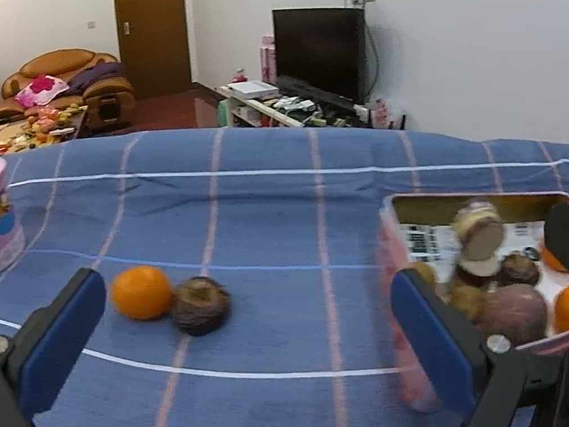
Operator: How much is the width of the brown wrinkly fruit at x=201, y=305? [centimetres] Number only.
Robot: 3.5
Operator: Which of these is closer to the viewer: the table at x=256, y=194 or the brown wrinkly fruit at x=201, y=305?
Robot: brown wrinkly fruit
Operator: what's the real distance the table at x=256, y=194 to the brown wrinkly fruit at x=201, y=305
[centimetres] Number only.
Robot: 12.0
